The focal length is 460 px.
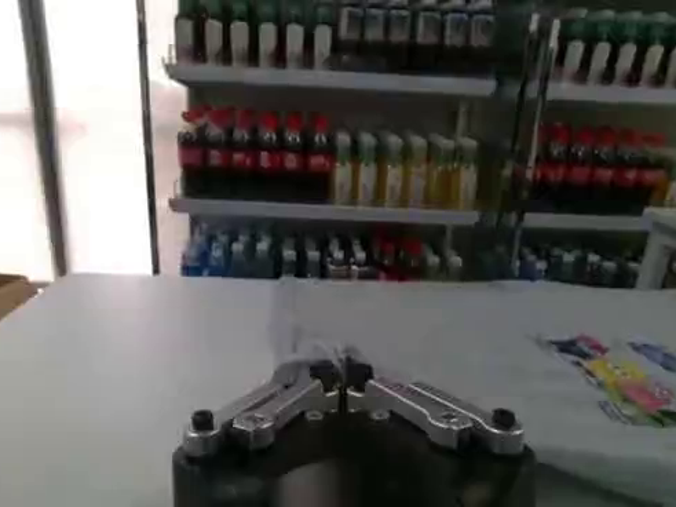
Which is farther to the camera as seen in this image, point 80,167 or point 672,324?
point 80,167

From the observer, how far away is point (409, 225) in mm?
1562

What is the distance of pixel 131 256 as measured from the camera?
1.956m

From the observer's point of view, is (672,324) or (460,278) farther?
(460,278)

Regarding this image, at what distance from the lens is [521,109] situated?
45.13 inches

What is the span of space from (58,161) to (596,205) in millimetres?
1983

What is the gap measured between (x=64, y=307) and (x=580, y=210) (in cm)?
137.4

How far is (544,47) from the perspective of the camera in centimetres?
109.5

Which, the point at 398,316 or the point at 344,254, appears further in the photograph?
the point at 344,254

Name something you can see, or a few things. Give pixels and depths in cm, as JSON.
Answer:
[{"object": "shirt", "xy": [530, 332], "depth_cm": 47.8}]

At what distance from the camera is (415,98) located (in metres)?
1.599

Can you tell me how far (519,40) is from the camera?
3.816 ft

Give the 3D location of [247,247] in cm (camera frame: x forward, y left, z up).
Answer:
(133.4, 27.0, 1.8)

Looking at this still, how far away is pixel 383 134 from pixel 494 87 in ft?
1.072

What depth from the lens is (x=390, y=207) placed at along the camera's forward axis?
1326 millimetres

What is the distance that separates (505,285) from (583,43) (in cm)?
103.0

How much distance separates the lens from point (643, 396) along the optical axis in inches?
15.09

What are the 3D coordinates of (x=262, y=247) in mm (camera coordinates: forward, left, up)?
(1329, 224, 18)
